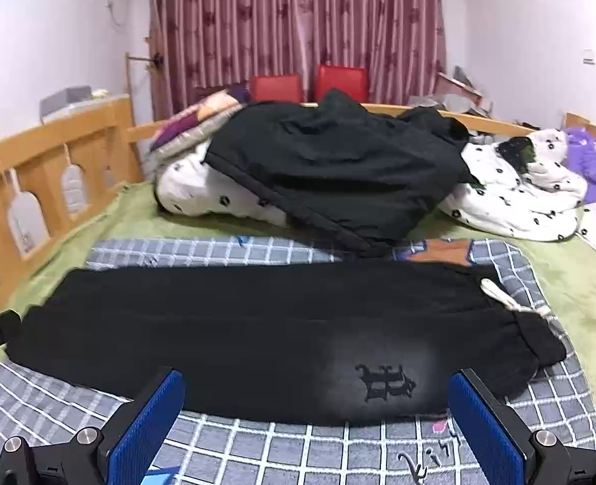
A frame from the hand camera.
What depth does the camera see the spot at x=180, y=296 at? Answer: Approx. 0.528 m.
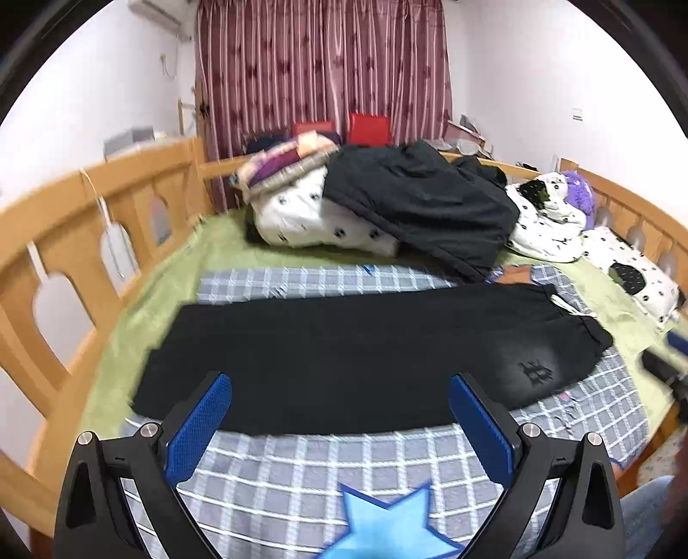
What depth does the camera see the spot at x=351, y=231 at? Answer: Approx. 0.636 m.
